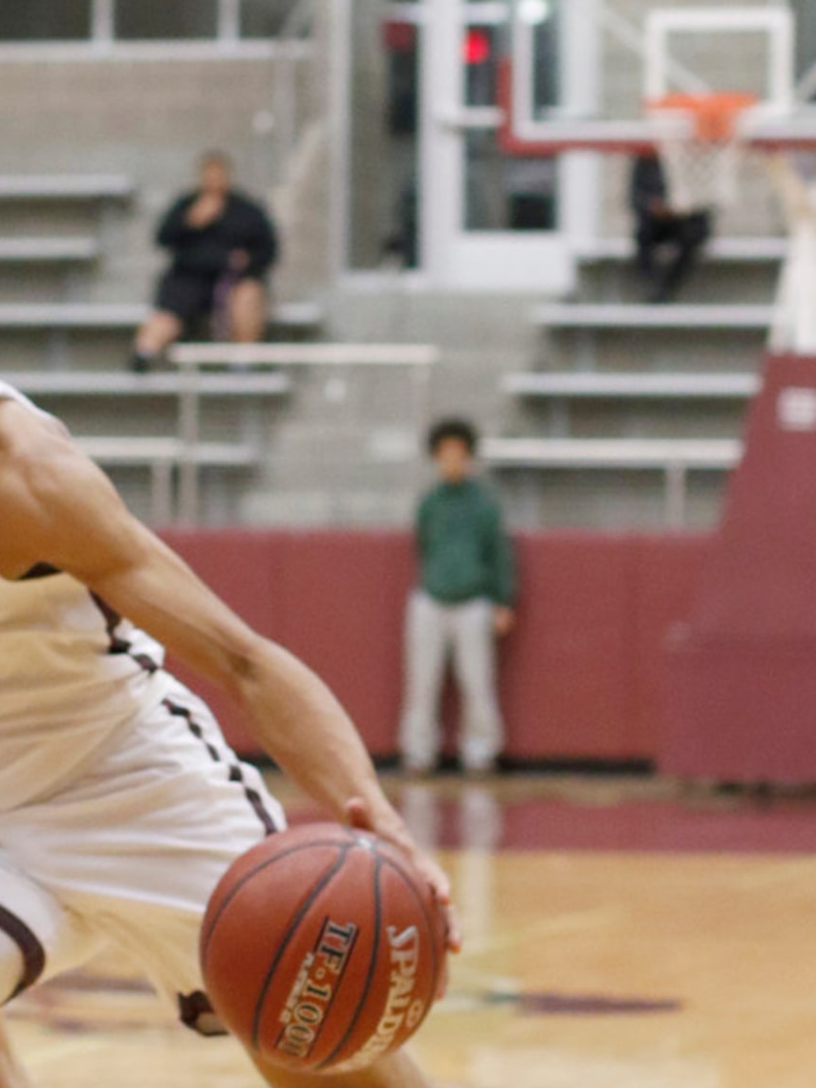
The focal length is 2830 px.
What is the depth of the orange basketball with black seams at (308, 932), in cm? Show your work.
Opposite edges: (322, 822), (322, 1071)
Real size ≈ 29.6 cm
Apparent size = 1071 − 822 = 249 px
Depth = focal length × real size / apparent size = 2830 × 29.6 / 249 = 336.4 cm
